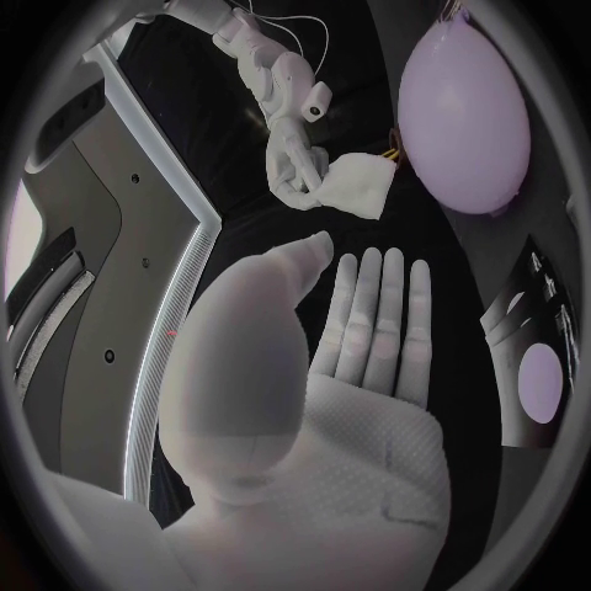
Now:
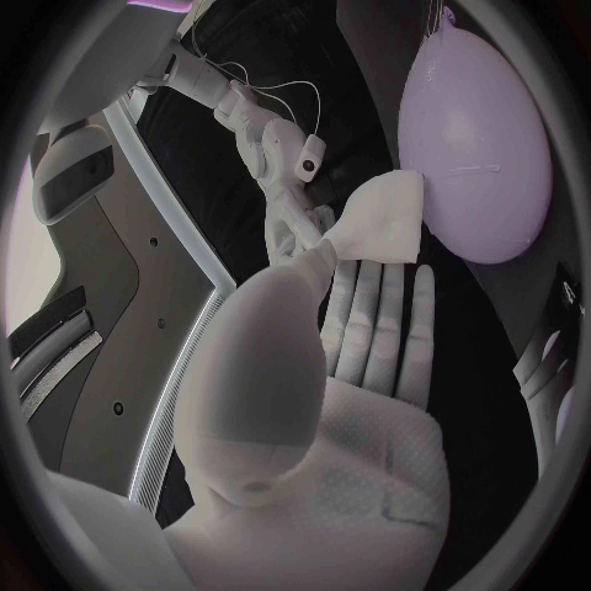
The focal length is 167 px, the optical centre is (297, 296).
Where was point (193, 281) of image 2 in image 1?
[177, 217]
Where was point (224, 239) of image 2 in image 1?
[209, 172]
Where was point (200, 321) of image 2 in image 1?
[184, 258]
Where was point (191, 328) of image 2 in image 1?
[176, 265]
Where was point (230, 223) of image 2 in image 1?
[217, 155]
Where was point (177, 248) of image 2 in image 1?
[160, 183]
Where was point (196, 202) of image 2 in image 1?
[180, 135]
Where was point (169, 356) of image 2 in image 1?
[155, 295]
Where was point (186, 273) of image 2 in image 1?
[170, 209]
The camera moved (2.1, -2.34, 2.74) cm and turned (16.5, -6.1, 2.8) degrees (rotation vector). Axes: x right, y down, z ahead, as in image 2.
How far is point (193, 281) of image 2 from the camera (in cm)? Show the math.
Match in image 1: (177, 217)
Lens distortion: too large to triangulate
Estimated depth ≈ 129.4 cm
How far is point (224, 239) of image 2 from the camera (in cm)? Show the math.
Match in image 1: (209, 172)
Lens distortion: too large to triangulate
Estimated depth ≈ 149.2 cm
